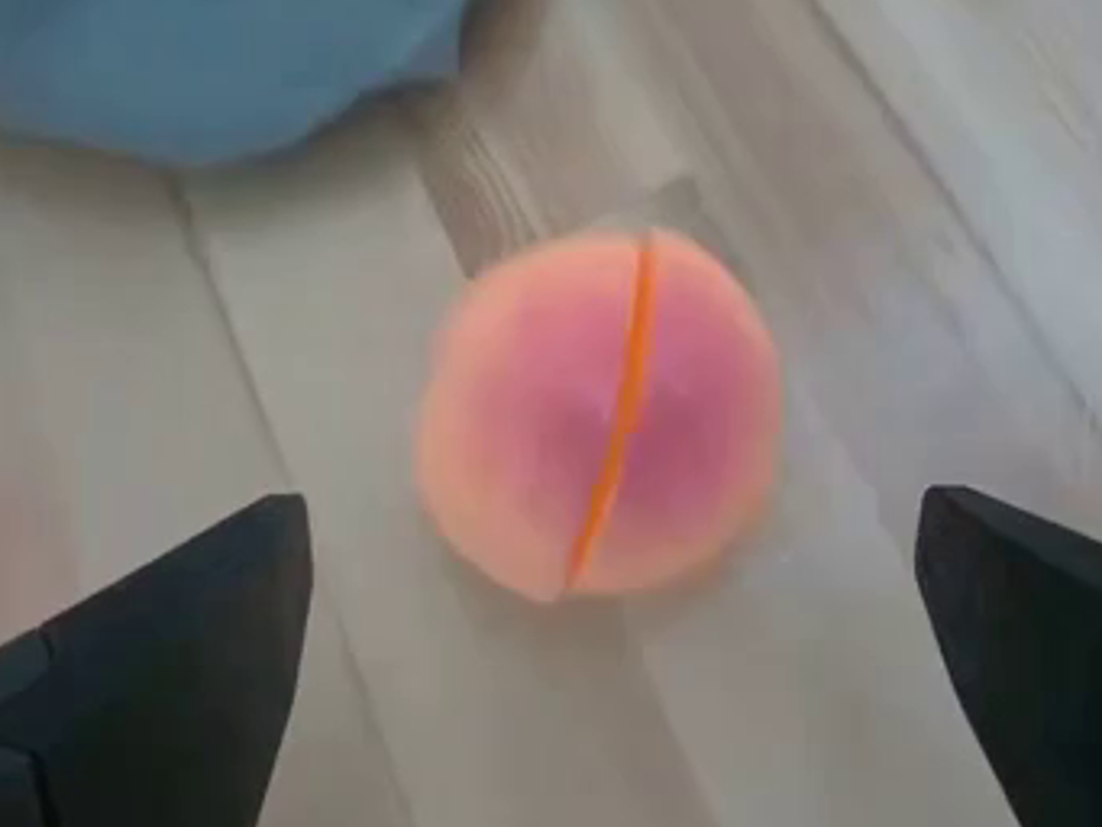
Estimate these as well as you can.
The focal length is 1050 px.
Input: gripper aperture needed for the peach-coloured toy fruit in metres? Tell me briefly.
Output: 0.05 meters, roughly.
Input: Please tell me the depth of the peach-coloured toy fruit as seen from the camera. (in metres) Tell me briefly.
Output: 0.13 meters, roughly.
